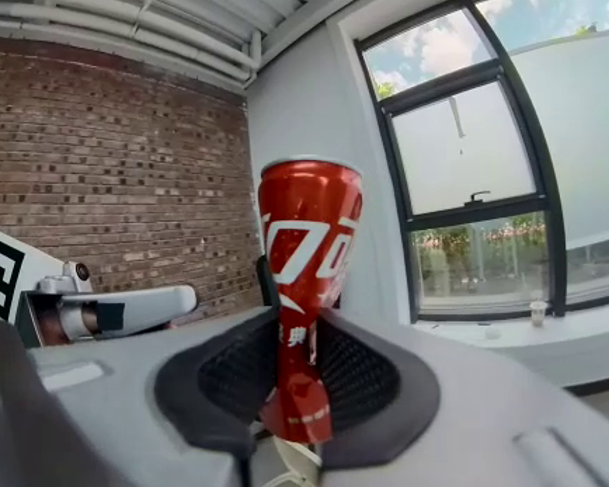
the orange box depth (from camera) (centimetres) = Not in view
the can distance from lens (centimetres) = 9.6
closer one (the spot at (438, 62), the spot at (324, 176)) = spot at (324, 176)
